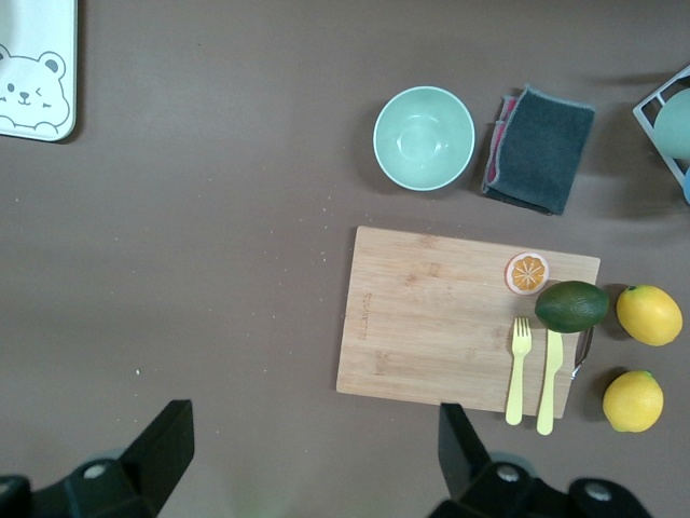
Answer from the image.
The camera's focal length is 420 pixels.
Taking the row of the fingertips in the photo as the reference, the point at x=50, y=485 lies below it.
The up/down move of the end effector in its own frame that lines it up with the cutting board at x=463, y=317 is 6.5 cm down.
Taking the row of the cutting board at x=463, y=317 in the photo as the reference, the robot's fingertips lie below it.
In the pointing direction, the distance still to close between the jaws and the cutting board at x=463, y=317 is 40.0 cm.
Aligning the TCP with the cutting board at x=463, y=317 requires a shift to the right.
